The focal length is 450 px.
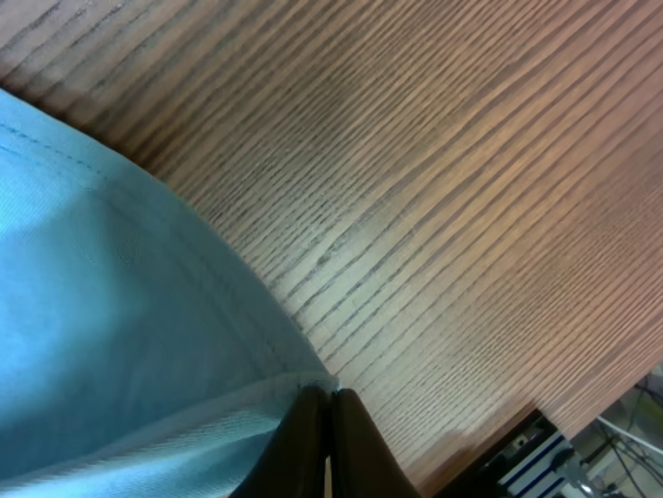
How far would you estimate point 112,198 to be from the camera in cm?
15.3

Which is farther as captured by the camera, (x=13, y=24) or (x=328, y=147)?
(x=328, y=147)

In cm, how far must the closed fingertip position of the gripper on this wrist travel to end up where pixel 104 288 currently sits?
10.8

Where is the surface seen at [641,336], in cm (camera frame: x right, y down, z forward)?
(21.0, 5.9, 30.4)

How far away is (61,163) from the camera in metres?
0.14

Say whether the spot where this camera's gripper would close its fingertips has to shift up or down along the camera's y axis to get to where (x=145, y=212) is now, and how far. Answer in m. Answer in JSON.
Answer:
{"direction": "up", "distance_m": 0.047}

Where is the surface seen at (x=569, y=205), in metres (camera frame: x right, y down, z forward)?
(0.125, -0.023, 0.235)

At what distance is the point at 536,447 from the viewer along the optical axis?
0.29 metres

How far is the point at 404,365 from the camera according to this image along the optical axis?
0.24m

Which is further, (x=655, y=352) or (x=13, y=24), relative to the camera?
(x=655, y=352)

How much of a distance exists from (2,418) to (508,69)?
0.821 ft

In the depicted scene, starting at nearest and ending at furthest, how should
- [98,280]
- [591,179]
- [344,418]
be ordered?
[344,418] < [98,280] < [591,179]

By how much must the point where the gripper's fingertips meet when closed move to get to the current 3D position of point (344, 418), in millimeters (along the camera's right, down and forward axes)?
(4, -6, -19)

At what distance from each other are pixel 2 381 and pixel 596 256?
0.966 ft

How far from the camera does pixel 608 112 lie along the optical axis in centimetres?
21.9

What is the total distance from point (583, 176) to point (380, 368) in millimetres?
144

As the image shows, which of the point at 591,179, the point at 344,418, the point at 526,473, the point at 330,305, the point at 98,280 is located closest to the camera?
the point at 344,418

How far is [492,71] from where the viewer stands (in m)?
0.19

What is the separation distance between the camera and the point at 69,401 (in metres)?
0.17

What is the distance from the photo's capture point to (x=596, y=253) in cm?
25.7

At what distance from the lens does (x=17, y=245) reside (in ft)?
0.49

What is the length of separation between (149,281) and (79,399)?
58 mm

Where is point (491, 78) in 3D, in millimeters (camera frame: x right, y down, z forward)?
(68, -73, 191)

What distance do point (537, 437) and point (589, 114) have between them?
201mm

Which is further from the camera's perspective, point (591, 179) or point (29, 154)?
point (591, 179)

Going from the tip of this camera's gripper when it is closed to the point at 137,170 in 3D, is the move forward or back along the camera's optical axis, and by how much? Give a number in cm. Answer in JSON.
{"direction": "forward", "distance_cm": 5.8}

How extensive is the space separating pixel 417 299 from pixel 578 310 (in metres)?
0.12
